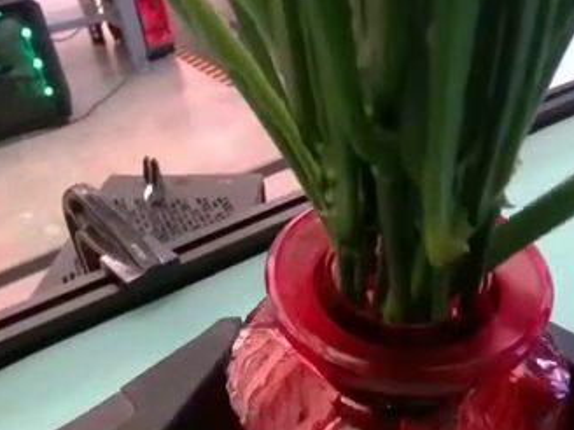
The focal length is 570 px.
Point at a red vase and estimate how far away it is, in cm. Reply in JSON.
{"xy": [392, 388], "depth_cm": 7.0}
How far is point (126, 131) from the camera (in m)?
2.208
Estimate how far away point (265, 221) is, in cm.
27.7
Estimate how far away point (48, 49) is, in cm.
221.4
